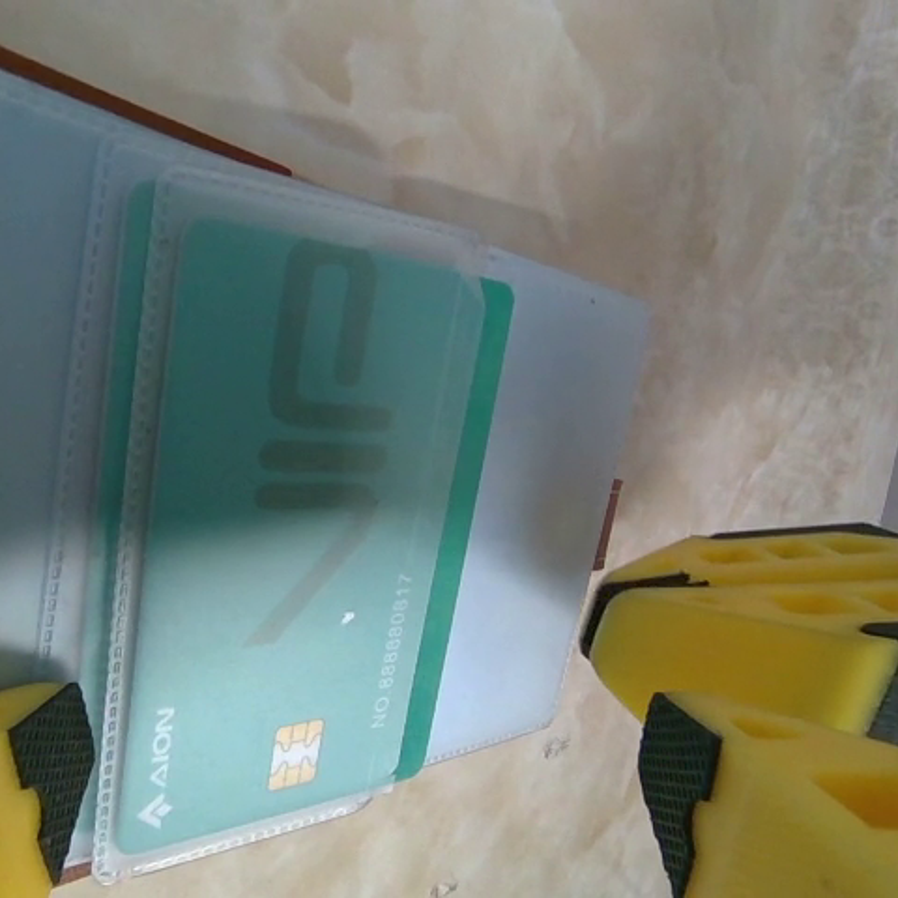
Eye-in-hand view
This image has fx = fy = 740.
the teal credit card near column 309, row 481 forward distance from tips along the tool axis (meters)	0.021
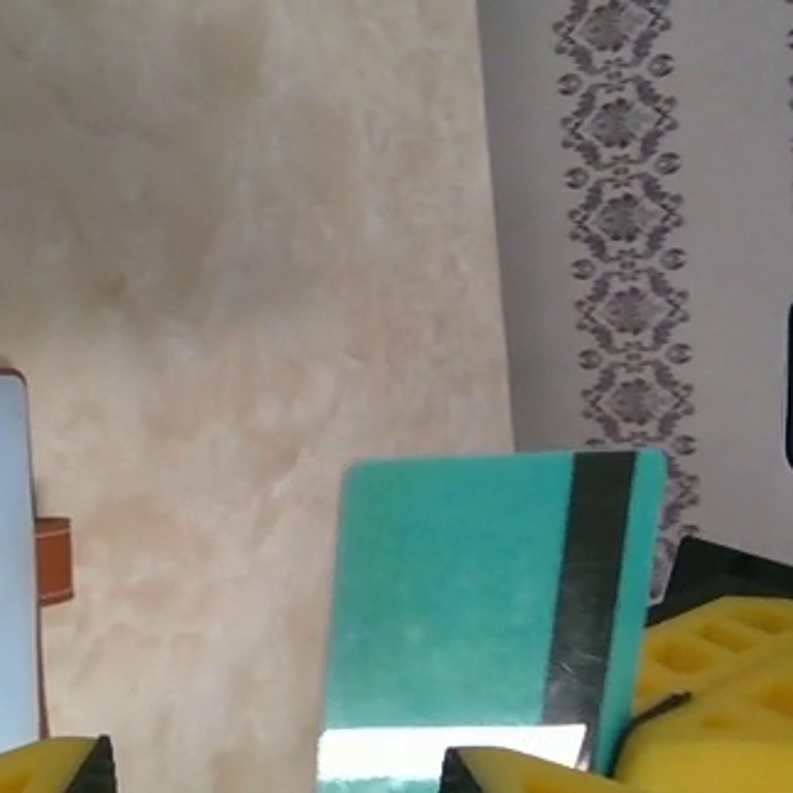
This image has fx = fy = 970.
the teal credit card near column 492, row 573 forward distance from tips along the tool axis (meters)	0.033
